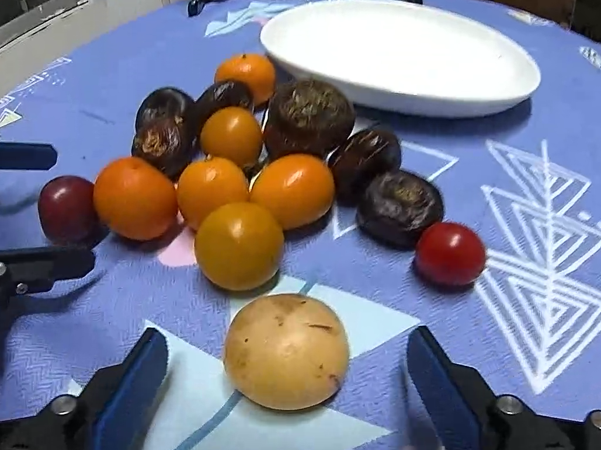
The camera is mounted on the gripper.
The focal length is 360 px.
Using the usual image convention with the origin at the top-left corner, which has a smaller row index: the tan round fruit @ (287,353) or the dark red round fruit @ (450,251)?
the dark red round fruit
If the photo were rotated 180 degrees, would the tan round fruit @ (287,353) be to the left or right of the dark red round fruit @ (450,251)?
right
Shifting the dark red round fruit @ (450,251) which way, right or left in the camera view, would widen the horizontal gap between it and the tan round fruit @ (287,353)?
right
